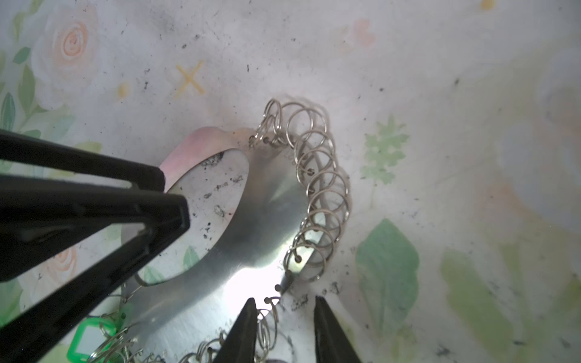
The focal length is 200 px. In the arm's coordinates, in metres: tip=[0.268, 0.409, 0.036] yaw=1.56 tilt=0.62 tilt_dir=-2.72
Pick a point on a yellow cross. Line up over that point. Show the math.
Yellow cross: at (190, 80)
Where the gripper would land: (294, 288)
Offset right in the image ≈ -0.076 m
Offset up in the image ≈ 0.130 m
Image right, in the arm's axes = (cos(yaw), sin(yaw)) = (cos(1.56), sin(1.56)) = (0.011, 1.000)
Image up, in the arm's axes = (-sin(yaw), cos(yaw)) = (-1.000, 0.011)
Move = offset right × image right + offset up × image up = -0.076 × (0.011, 1.000) + 0.130 × (-1.000, 0.011) = (-0.131, -0.075) m
New position = tip + move = (0.268, 0.409) + (-0.131, -0.075) = (0.137, 0.334) m
Length of the move = √((-0.131)² + (-0.075)²) = 0.151 m
Lined up to begin with (within 0.02 m)? 0.151 ≥ 0.02, so no
